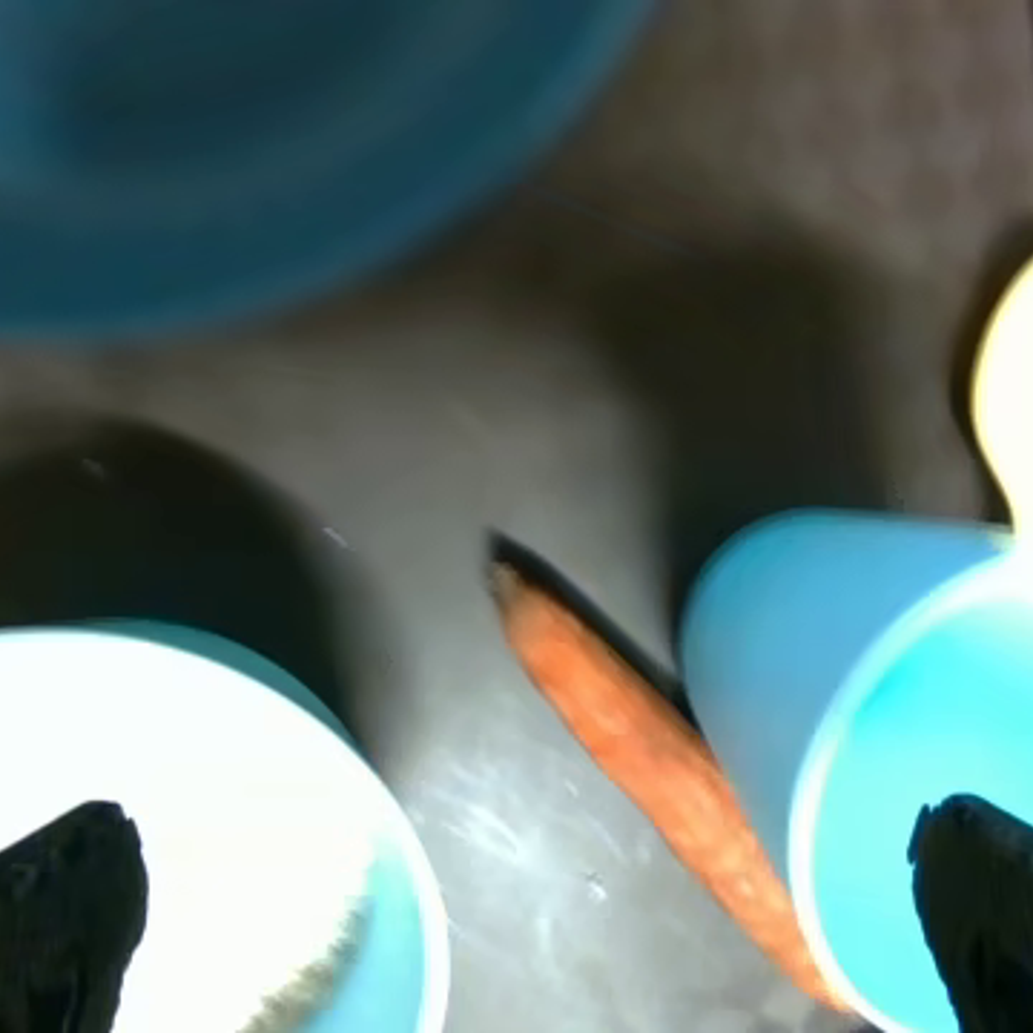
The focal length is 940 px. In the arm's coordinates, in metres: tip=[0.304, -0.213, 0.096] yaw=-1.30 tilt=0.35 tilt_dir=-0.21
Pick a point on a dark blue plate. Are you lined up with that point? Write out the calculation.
Dark blue plate: at (15, 167)
Going straight down, the gripper lands at: (437, 607)
Offset right in the image ≈ -0.076 m
Offset up in the image ≈ 0.084 m
Image right, in the arm's axes = (cos(yaw), sin(yaw)) = (cos(-1.30), sin(-1.30)) = (0.267, -0.964)
Image up, in the arm's axes = (-sin(yaw), cos(yaw)) = (0.964, 0.267)
Move = offset right × image right + offset up × image up = -0.076 × (0.267, -0.964) + 0.084 × (0.964, 0.267) = (0.061, 0.096) m
Goal = tip + move = (0.304, -0.213) + (0.061, 0.096) = (0.365, -0.117) m
Length of the move = √(0.061² + 0.096²) = 0.114 m
Lined up (within 0.02 m)? 0.114 ≥ 0.02, so no
